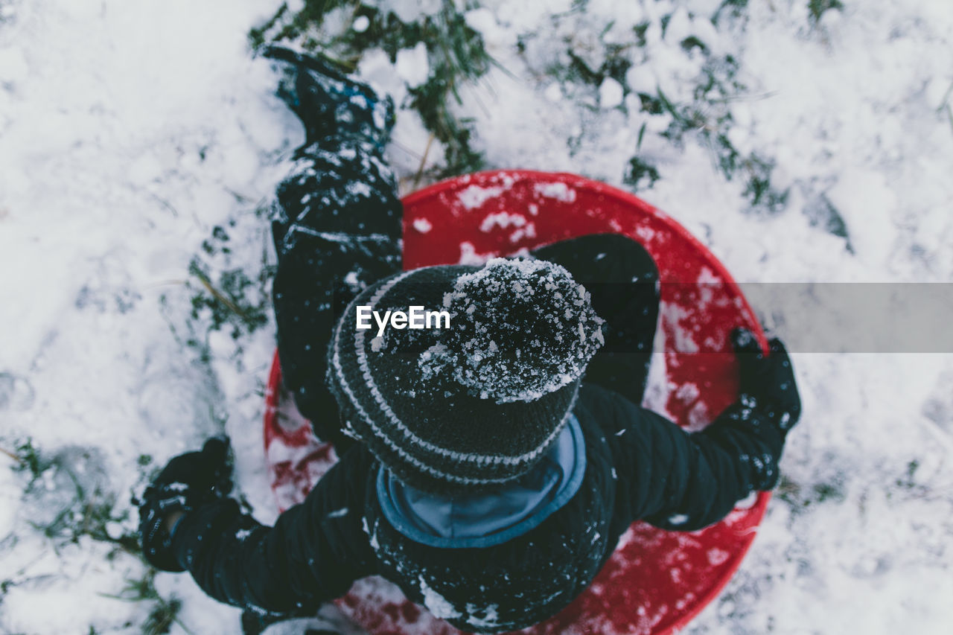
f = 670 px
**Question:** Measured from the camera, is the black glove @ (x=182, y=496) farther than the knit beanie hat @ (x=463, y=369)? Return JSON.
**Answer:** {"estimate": true}

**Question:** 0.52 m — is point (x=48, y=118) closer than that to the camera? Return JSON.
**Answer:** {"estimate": false}

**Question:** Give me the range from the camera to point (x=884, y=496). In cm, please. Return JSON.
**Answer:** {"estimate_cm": 93.5}

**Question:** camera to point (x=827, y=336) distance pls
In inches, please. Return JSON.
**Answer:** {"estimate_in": 36.5}

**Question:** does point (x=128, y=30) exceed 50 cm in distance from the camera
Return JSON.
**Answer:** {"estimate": true}

